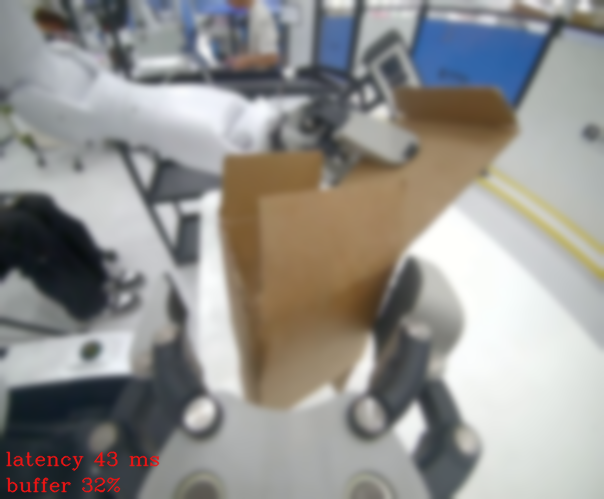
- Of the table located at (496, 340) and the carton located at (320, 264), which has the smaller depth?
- The carton.
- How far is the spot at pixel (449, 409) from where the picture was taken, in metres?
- 0.069 meters.
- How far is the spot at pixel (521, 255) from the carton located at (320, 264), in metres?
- 1.840 meters.
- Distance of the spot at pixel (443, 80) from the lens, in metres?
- 1.963 meters.
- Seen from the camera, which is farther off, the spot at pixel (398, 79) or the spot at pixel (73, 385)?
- The spot at pixel (73, 385).
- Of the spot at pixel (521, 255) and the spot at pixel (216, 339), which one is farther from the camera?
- The spot at pixel (521, 255).
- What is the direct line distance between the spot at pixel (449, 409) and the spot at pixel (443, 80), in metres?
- 2.849 meters.
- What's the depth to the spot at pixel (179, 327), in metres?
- 0.088 meters.
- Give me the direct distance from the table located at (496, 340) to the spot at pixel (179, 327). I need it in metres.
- 0.432 meters.
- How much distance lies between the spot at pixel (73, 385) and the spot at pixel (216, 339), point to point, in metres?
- 0.433 meters.
